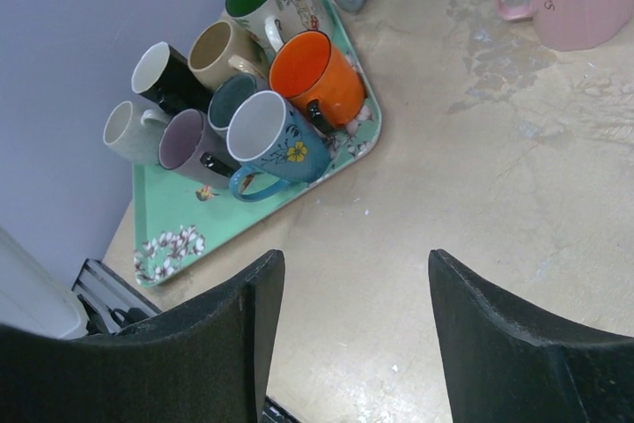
Imagine arms parked at each side of the frame. Which arm, left or right, would need to stretch less to reach the pink mug at [577, 24]? Right.
Swiping the yellow flower at [297, 152] away from the gripper: right or left, from the camera's view? Left.
Interpolating halfway from the pink mug at [577, 24] toward the orange mug at [315, 78], is the new point to the left or right of where you started? Left.
Which is safer from a crop that removes the bottom part of the photo, the yellow flower at [297, 152] or the pink mug at [577, 24]? The pink mug.
